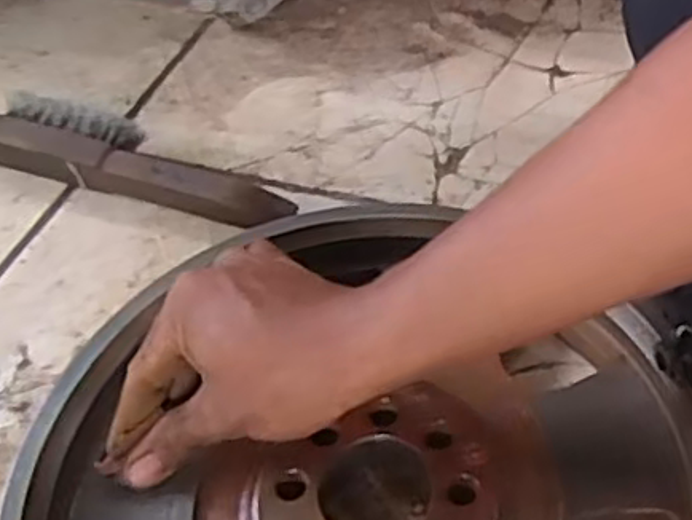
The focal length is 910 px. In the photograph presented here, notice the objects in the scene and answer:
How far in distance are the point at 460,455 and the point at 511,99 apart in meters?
0.303

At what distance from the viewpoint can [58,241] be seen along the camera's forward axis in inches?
22.83

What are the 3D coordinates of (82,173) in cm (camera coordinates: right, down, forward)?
(-16.7, -5.7, 59.2)

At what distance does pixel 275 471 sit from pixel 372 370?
8.8 centimetres

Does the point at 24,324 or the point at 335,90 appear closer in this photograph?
the point at 24,324

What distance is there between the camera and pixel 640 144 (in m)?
0.326

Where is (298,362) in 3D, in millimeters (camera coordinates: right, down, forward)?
(-18, 41, 380)

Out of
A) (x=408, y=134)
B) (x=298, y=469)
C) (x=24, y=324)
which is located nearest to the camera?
(x=298, y=469)

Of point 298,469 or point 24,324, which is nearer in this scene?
point 298,469

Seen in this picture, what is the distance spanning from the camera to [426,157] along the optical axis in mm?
609

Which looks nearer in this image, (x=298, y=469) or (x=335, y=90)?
(x=298, y=469)

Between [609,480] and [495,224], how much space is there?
0.142 m

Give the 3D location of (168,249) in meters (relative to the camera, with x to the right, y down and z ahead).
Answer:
(-0.107, -0.008, 0.569)

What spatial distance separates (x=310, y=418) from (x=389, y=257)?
142 millimetres

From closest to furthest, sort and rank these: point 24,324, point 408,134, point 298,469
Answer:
point 298,469 → point 24,324 → point 408,134

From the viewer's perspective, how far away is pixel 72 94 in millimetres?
686

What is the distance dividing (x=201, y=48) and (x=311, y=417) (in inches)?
16.12

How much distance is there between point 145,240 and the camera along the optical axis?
575 millimetres

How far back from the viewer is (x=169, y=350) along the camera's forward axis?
0.420 meters

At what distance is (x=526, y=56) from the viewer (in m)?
0.672

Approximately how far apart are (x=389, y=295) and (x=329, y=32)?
394mm

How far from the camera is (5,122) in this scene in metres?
0.608

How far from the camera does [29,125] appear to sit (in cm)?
60.2
